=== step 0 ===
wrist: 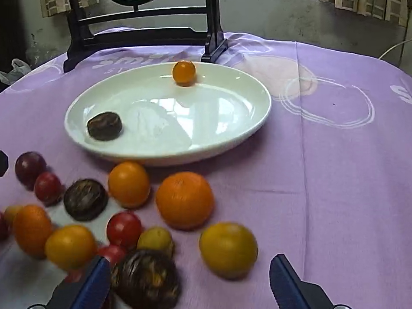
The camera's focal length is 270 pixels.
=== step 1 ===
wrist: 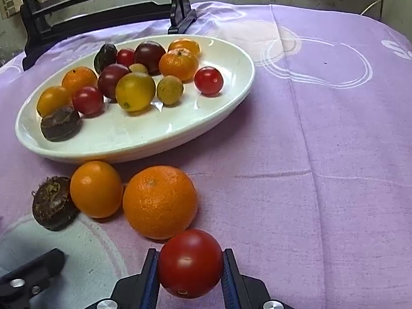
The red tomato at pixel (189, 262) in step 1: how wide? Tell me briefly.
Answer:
28 mm, roughly.
